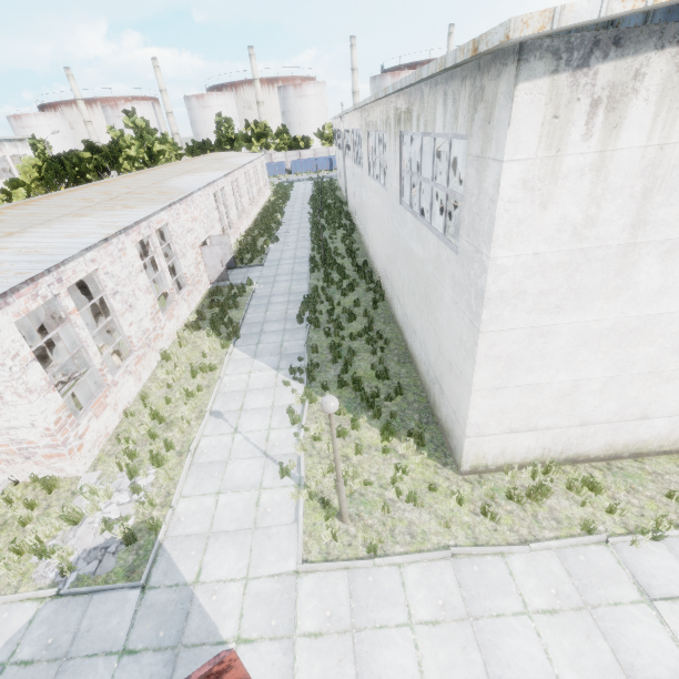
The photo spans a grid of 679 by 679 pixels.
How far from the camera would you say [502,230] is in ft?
18.0

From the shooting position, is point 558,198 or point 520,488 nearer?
point 558,198

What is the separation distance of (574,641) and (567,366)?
14.9ft

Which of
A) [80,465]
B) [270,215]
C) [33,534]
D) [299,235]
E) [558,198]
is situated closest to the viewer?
[558,198]

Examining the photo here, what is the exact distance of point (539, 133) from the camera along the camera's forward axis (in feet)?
16.0

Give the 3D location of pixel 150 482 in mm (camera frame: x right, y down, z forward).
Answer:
(-4866, 3673, 8999)

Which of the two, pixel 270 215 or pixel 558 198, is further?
pixel 270 215

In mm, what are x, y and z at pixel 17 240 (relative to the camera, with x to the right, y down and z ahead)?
(-9715, -2981, 10581)

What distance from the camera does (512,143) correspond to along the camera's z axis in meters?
4.91

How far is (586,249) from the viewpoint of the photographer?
18.8 ft

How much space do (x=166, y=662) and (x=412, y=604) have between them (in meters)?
4.26

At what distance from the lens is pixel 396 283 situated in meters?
14.0

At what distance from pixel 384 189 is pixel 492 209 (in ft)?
33.6

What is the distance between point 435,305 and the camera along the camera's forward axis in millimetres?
9006

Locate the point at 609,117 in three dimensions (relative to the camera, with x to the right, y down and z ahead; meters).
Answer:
(3.59, -2.95, 4.82)

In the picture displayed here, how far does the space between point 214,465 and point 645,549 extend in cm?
945

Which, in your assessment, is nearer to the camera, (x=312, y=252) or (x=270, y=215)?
(x=312, y=252)

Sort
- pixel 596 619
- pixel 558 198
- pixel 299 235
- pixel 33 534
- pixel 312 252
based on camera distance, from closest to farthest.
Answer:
pixel 558 198, pixel 596 619, pixel 33 534, pixel 312 252, pixel 299 235

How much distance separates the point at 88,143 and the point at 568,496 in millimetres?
52421

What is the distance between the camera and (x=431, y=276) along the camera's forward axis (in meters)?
9.14

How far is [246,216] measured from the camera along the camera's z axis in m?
33.2

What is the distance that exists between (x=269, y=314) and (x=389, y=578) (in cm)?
1245

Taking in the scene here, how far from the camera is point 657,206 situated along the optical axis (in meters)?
5.47
